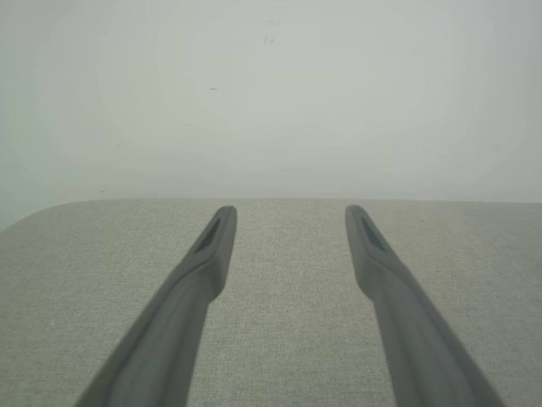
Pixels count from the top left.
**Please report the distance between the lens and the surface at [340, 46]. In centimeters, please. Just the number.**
50.7

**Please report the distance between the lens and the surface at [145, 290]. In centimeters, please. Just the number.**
28.7

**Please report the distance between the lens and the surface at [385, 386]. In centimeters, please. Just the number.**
19.9

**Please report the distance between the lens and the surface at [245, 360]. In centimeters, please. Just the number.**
22.1

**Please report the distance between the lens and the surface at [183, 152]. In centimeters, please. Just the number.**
61.1

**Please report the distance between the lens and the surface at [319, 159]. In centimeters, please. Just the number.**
61.1

